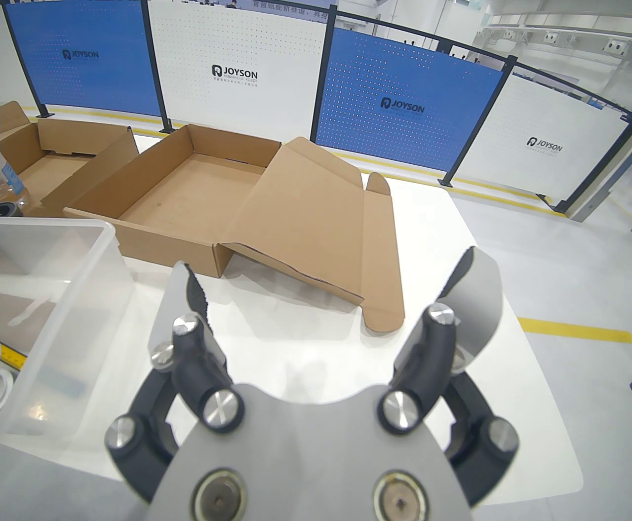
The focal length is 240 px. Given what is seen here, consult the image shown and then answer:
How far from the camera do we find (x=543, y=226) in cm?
215.6

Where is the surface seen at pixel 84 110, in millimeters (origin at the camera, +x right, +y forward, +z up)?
(-2450, 2269, 1487)

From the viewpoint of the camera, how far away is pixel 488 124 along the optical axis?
2.056m

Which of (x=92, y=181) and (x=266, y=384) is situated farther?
(x=92, y=181)

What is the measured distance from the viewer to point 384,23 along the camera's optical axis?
5.768 feet

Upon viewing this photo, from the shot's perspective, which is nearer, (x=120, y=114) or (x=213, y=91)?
(x=213, y=91)

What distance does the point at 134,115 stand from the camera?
2.308 metres

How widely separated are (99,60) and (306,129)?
2.010m

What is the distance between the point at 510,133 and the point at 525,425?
2.730m

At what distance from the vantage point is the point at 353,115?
2.164 m

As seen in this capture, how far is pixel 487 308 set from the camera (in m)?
0.082

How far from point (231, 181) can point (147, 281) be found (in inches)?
10.22

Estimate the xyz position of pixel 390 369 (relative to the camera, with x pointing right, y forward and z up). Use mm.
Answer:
(88, 277, -141)

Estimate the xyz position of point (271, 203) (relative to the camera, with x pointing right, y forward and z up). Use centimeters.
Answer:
(-6.7, 36.0, 7.3)

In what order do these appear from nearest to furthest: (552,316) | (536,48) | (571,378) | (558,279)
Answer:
(571,378), (552,316), (558,279), (536,48)

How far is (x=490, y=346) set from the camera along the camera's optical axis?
31.7 centimetres

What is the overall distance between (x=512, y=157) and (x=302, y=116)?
2085mm

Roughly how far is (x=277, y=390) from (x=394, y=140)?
8.273ft

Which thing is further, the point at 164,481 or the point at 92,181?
the point at 92,181

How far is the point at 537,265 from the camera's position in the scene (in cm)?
173.6

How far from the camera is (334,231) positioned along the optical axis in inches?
14.89

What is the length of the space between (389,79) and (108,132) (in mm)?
2176

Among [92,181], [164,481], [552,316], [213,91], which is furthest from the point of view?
[213,91]
